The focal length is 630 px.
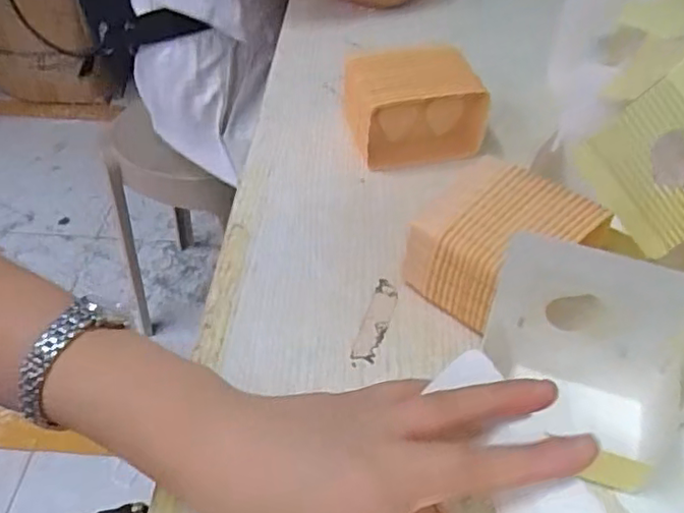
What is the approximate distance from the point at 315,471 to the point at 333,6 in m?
0.60

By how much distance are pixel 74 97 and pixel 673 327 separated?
74.15 inches

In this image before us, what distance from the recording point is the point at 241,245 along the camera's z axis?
0.46 meters

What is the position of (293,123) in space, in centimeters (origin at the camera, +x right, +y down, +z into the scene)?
(-4.4, -12.2, 57.7)

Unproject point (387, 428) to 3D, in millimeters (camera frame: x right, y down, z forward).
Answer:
(19, 73, 265)

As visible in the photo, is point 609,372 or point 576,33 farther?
point 576,33

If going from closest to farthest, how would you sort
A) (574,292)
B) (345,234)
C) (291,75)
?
1. (574,292)
2. (345,234)
3. (291,75)

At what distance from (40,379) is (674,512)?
1.051ft

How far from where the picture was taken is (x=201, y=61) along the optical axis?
2.640 feet

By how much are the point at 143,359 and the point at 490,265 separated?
19.9cm

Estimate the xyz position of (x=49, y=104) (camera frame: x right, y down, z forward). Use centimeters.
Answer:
(-89.2, -46.4, 191.1)

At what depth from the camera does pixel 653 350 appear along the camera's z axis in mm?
342

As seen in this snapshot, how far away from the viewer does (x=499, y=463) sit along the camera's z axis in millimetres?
245

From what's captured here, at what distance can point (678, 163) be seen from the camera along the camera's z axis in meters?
0.39

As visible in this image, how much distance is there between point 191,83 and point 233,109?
0.06 metres

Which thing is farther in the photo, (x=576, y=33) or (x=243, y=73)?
(x=243, y=73)

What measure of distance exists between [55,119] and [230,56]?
4.173 ft

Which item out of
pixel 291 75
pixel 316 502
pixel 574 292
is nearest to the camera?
pixel 316 502

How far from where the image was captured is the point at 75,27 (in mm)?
1692

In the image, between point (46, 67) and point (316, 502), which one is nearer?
point (316, 502)

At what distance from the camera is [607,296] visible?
33.1cm

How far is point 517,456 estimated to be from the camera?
0.24m

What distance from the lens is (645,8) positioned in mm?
493
